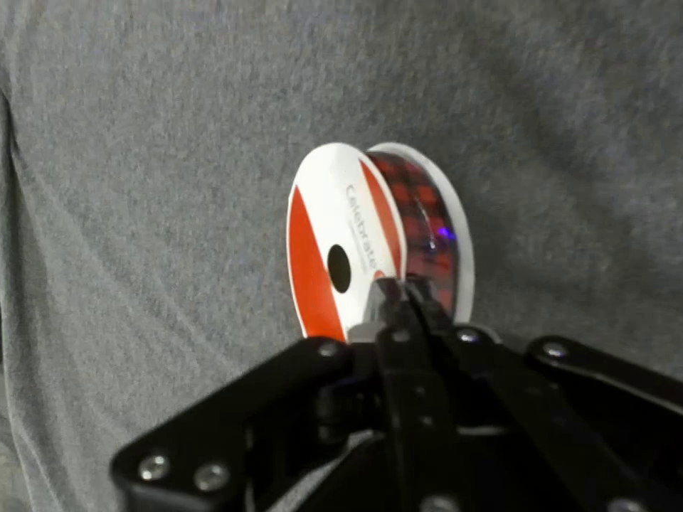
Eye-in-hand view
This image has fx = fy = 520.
> From this vantage point, how far off is the red-and-white ribbon spool at (380, 237)? [cm] Tell me briefly.
The camera is 17.4 centimeters from the red-and-white ribbon spool at (380, 237).
> Depth of the spot at (671, 107) from the viewer? [cm] Tell me briefly.
That's 19.5 centimeters.
> From this vantage point, how far off is the spot at (486, 260)? [cm] Tell me briefly.
The spot at (486, 260) sits about 23.5 centimeters away.
